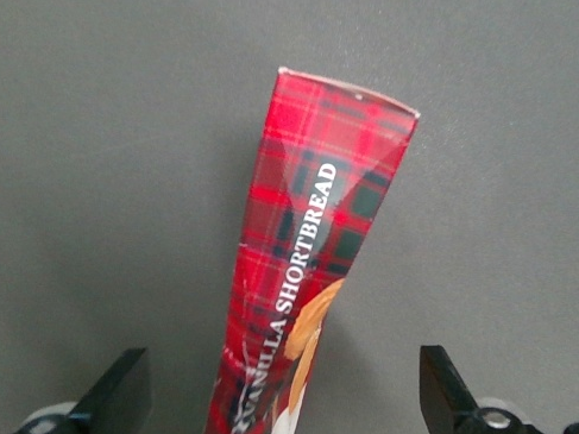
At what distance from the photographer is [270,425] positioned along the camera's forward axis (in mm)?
147

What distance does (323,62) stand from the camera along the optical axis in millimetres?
226

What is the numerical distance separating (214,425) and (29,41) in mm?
198

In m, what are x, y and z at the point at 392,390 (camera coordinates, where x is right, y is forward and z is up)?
(0.054, 0.239, -0.090)

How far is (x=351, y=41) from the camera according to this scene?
0.225 meters

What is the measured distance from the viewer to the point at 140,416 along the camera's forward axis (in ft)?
0.474

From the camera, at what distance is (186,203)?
0.231 metres

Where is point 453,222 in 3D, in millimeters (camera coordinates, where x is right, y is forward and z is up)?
(84, 232, -3)

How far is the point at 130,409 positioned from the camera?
0.445ft

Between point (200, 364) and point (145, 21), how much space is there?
171 mm

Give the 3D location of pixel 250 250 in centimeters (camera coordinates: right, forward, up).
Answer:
(-1.1, 13.4, -0.9)

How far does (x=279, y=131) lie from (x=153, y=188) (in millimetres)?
120

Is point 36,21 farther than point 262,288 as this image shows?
Yes

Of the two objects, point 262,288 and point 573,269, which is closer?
point 262,288

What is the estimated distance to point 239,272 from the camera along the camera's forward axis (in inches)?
5.37

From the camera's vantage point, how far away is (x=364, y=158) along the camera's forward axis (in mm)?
128

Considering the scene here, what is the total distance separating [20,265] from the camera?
23.4 cm

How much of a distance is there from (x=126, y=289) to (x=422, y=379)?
153 mm

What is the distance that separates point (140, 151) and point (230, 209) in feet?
0.170

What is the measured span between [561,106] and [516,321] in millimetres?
115
